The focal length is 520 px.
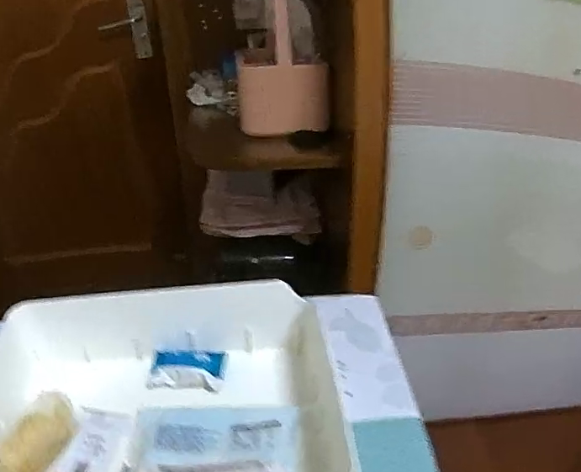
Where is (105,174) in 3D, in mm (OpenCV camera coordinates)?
(-551, -203, 1499)

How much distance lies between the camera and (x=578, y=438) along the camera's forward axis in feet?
3.980

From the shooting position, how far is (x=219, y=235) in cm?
120.4

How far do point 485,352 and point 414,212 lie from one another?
0.442m

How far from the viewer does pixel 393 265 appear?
1.002 m

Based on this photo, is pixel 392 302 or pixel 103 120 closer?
pixel 392 302

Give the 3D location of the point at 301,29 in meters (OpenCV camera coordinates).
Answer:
(0.034, -0.394, 0.925)

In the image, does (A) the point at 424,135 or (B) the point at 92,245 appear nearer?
(A) the point at 424,135

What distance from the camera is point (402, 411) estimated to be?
1.545ft

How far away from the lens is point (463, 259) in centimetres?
101.4

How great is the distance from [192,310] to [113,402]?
0.124 m

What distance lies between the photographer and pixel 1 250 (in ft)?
5.150

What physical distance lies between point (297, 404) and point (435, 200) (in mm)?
582

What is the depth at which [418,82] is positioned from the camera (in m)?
0.825

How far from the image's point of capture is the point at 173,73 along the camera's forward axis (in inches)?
53.46

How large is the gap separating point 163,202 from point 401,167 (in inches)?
35.02

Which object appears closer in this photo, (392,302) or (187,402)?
(187,402)

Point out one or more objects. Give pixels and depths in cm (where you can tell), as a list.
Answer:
- pink basket (281, 89): 95.9 cm
- white tray (327, 384)
- pale yellow snack (33, 438): 35.9 cm
- small blue packet (188, 368): 48.6 cm
- large flat clear packet (209, 447)
